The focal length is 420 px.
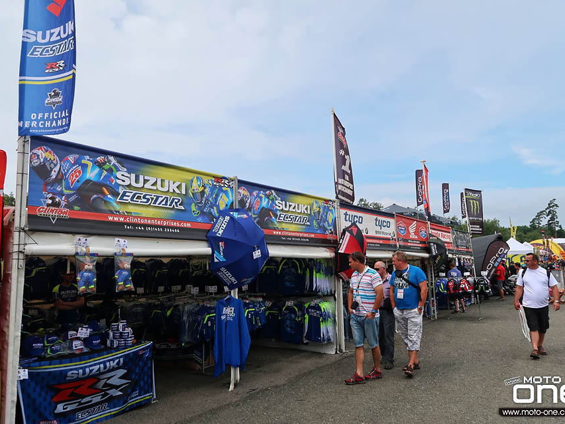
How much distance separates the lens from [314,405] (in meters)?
5.16

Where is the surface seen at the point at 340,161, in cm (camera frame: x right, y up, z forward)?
(132, 116, 954)

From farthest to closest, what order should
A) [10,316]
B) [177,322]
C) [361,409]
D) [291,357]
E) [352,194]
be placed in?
[352,194] > [291,357] > [177,322] > [361,409] > [10,316]

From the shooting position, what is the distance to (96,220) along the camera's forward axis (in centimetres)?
479

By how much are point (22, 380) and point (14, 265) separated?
3.96 ft

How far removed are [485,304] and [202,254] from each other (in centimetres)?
1485

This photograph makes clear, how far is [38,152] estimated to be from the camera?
14.3ft

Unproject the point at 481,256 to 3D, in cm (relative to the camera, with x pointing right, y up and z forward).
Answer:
(983, -221, 2062)

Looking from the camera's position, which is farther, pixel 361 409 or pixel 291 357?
pixel 291 357

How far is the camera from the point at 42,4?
14.8 ft

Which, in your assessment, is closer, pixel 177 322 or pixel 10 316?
pixel 10 316

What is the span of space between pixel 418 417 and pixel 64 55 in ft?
18.2

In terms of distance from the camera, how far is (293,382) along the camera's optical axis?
6.29 metres

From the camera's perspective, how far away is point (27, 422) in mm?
4252

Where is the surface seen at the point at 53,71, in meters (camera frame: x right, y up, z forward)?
(-2.45, 1.50, 4.48)

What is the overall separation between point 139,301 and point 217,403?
8.75 feet

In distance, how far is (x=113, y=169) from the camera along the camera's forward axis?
5.06m

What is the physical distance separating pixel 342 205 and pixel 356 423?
17.7ft

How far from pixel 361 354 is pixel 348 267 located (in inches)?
105

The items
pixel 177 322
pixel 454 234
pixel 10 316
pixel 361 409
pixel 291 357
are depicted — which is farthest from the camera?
pixel 454 234

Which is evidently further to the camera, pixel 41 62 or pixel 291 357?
pixel 291 357

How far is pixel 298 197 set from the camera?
811 cm

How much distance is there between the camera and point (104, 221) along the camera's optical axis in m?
4.86
